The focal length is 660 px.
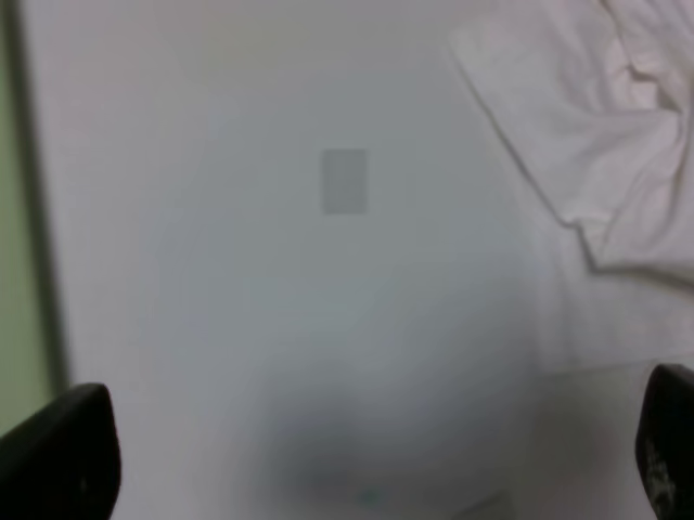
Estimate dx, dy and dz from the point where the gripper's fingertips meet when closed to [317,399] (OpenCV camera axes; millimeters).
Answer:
(-18, 25, 143)

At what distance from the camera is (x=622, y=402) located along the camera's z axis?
28.9cm

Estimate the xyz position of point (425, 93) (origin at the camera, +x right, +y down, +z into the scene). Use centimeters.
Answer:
(3.2, -7.3, 28.4)

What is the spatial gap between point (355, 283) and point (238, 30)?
0.378 ft

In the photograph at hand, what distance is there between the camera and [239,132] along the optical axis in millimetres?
271

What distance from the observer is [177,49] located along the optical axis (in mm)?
272

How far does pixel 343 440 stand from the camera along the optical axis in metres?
0.266

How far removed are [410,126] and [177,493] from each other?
17.7 centimetres

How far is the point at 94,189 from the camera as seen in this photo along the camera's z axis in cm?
26.6

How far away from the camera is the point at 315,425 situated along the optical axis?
0.265 metres

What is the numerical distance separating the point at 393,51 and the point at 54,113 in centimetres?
14.2

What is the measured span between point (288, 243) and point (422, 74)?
93 mm

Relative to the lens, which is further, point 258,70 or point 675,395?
point 258,70

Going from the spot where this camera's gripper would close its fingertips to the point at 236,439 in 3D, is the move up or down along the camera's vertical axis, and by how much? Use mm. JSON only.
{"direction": "down", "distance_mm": 40}

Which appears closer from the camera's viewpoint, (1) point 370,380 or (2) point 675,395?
(2) point 675,395

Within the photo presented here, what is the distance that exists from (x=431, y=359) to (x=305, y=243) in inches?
2.80

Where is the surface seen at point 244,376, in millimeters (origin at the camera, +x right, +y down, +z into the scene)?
(-43, 46, 264)

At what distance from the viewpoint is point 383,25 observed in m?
0.282

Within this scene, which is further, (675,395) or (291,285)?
(291,285)

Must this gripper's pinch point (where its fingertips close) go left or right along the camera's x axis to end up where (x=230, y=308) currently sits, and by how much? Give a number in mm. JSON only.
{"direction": "left", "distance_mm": 53}

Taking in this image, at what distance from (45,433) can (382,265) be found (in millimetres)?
185

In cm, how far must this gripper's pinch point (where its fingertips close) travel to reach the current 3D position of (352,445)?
14.9

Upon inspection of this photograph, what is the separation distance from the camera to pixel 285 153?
27.2 centimetres

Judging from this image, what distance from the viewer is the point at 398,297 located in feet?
0.900

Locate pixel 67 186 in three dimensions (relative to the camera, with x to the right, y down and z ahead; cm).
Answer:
(-11.4, -3.0, 26.6)
